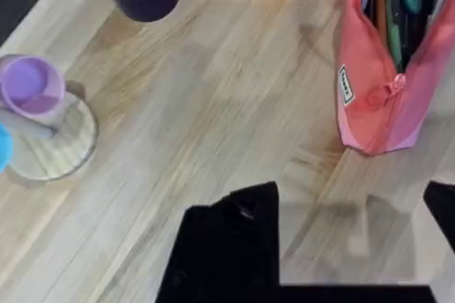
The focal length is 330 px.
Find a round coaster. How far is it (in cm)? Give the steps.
Position in the image: (47, 159)
Endpoints: (14, 170), (92, 117)
Apparent size = √((92 − 14)² + (170 − 117)²) = 94 px
Actual size ≈ 9.9 cm
Distance from the camera = focal length × actual size ÷ apparent size = 330 × 9.9 ÷ 94 = 34.8 cm
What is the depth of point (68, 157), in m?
0.355
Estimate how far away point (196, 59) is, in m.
0.381
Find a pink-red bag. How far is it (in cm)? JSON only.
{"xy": [386, 96], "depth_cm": 27.3}
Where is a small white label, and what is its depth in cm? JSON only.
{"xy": [347, 94], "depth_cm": 32.7}
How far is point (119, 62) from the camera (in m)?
0.383
